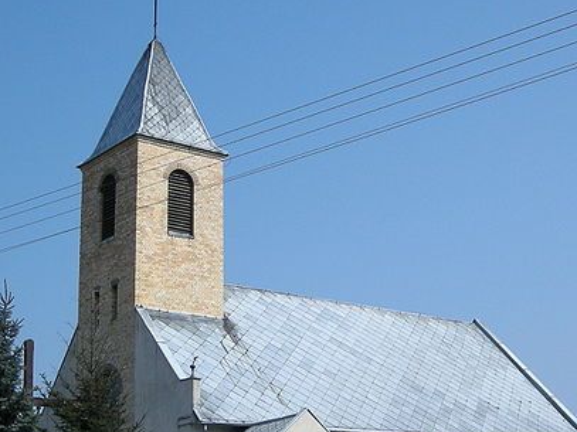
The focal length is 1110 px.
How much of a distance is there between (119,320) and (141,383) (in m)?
2.80

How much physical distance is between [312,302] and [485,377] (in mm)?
8259

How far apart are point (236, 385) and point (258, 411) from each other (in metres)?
1.25

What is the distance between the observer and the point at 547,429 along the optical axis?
145 ft

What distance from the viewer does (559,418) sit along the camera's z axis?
151ft

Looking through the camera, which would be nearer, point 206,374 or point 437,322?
point 206,374

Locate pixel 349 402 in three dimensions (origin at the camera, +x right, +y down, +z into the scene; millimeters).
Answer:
(2114, 6510, 38502)

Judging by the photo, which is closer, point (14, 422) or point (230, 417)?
point (14, 422)

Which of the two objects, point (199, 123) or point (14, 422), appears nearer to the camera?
point (14, 422)

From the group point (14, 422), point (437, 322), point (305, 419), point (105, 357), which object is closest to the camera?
point (14, 422)

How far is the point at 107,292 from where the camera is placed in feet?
129

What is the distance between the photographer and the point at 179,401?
3444 cm

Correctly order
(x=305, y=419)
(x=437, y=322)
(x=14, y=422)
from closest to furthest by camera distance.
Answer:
(x=14, y=422) < (x=305, y=419) < (x=437, y=322)

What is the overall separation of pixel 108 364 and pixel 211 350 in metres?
3.52

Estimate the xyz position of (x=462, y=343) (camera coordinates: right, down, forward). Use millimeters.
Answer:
(7727, 5664, 48894)

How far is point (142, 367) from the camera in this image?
1435 inches

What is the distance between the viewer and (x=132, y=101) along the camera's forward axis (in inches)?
1646

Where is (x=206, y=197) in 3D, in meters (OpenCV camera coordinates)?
(-2.94, -0.65, 40.59)

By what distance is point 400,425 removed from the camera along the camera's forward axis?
38.6 m

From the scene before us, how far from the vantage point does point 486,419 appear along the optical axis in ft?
139

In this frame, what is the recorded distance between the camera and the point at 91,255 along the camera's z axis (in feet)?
133

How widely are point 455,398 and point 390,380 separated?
3084mm

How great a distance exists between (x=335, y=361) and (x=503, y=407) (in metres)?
8.06
